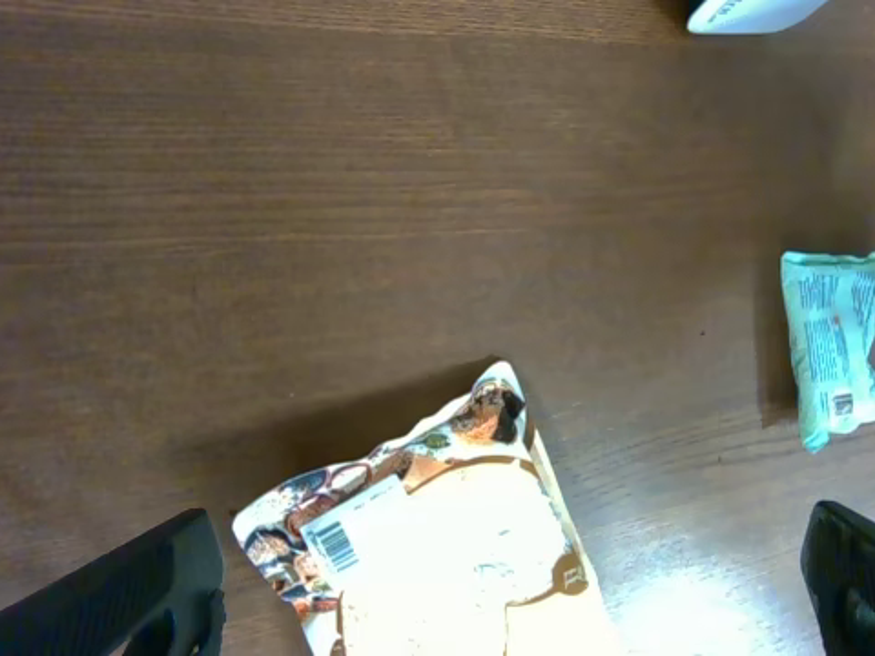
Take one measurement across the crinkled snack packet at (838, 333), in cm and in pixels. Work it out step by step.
True size ~ 11.5 cm
Edges: (832, 256), (846, 432)
Size in the image = sqrt((846 - 832)**2 + (432 - 256)**2) = 177 px
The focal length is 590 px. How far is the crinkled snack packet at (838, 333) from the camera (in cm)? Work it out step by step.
Depth = focal length * true size / size in the image = 590 * 11.5 / 177 = 38.3 cm
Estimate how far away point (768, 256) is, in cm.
39.1
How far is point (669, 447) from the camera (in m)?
0.37
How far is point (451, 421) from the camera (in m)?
0.31
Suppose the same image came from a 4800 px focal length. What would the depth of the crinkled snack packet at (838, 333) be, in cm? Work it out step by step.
Depth = focal length * true size / size in the image = 4800 * 11.5 / 177 = 311.9 cm
